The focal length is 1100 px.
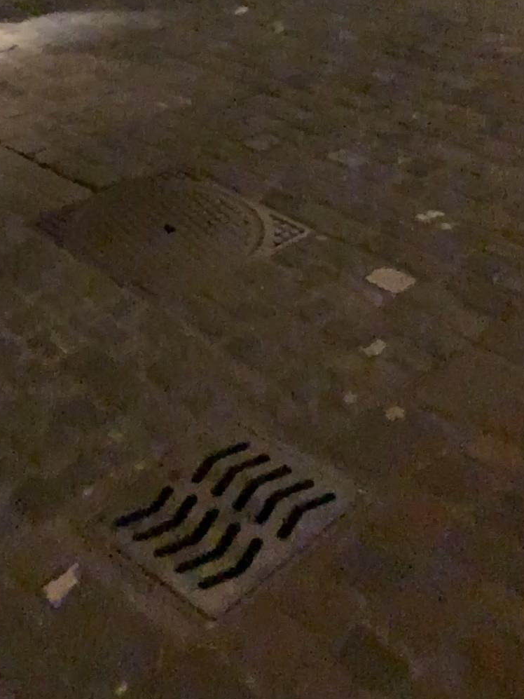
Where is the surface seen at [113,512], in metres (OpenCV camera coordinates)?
(-0.25, 0.27, 1.87)

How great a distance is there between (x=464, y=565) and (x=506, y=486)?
0.22 meters

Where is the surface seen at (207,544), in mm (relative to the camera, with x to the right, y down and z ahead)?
(-90, 315, 1820)

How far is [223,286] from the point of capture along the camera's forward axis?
97.7 inches

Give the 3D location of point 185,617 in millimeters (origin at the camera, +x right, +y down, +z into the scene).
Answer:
(-114, 399, 1682)

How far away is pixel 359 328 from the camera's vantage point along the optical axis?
93.3 inches

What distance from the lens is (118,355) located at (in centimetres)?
224

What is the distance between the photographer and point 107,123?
10.4 ft

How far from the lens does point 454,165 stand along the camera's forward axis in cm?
303

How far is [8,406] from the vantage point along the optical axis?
2.08m

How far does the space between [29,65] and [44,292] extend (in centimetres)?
141

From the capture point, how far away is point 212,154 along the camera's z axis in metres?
3.04

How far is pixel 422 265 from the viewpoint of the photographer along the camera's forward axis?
8.51ft

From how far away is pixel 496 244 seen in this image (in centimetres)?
268
